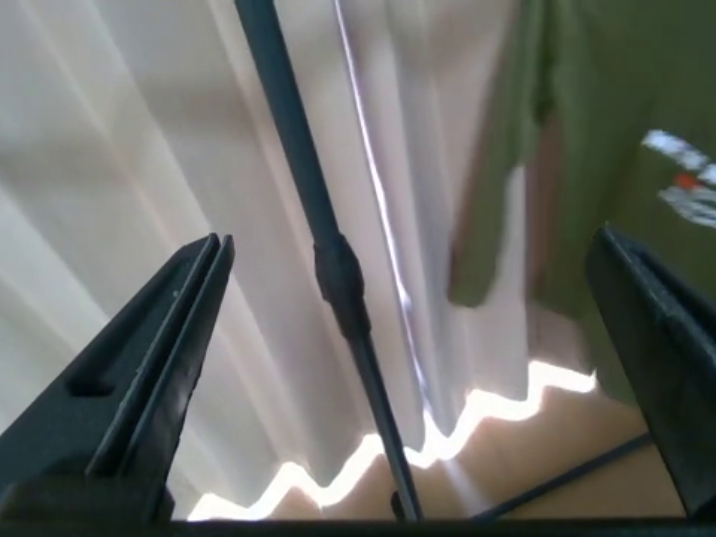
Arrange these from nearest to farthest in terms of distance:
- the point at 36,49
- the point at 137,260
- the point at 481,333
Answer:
1. the point at 36,49
2. the point at 137,260
3. the point at 481,333

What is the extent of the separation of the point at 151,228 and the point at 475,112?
37.6 centimetres

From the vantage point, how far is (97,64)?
415 millimetres

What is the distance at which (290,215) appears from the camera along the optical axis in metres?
0.57

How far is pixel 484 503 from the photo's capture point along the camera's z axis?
2.955 ft

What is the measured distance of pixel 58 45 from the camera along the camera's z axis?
0.40m

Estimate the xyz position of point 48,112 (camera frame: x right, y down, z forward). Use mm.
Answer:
(-270, -136, 430)

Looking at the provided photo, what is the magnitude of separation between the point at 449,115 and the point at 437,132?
0.02 m

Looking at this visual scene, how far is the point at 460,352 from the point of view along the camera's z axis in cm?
81.1

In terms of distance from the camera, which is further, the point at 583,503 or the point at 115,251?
the point at 583,503

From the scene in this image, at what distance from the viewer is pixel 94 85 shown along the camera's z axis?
0.42 meters

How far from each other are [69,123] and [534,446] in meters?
0.93

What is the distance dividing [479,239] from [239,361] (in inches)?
14.44

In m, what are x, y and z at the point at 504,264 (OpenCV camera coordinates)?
(0.208, -0.006, 0.679)

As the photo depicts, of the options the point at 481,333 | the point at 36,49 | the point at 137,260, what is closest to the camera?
the point at 36,49

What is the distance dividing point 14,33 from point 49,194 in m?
0.15

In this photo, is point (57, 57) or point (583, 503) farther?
point (583, 503)

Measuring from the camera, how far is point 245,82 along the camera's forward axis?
468mm

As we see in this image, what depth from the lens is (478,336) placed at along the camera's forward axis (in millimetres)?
792

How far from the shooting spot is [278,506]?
956mm

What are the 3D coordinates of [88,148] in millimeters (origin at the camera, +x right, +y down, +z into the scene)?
(-248, -111, 454)

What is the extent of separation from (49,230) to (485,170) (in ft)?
1.56

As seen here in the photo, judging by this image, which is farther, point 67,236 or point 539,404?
point 539,404
